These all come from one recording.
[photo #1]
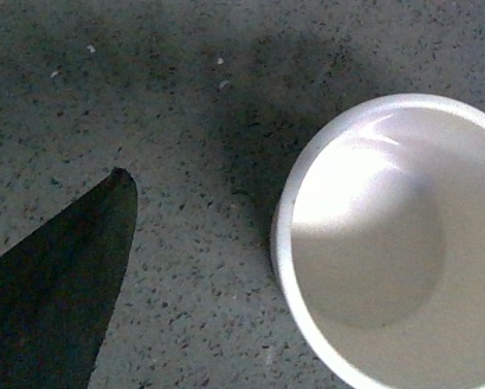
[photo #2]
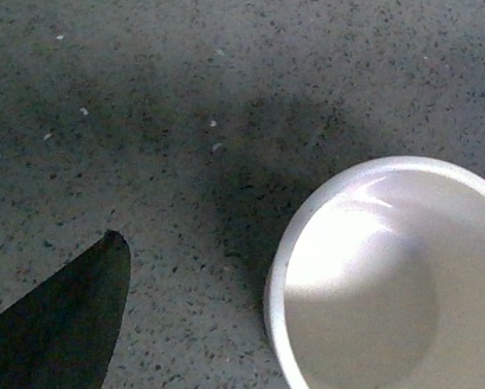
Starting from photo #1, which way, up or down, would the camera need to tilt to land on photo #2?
up
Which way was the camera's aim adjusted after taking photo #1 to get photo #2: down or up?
up
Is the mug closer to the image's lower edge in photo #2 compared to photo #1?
yes
